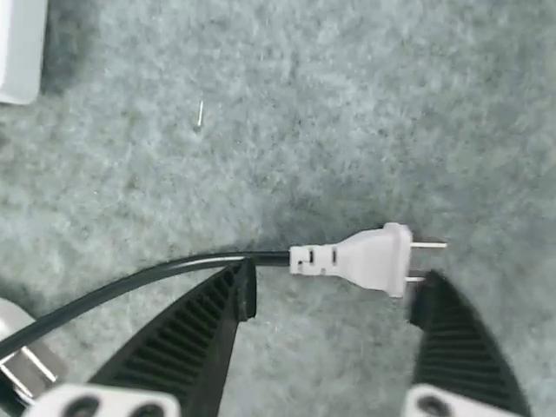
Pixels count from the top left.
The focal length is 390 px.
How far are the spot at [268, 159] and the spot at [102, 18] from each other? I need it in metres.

Around 0.066m

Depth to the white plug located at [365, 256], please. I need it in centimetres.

Around 13.1cm

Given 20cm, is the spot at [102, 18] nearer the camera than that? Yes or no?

Yes

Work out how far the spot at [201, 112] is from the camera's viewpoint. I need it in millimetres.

Around 128mm

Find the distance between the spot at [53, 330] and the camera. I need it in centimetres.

Around 13.7cm

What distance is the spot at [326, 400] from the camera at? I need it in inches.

Around 6.1in

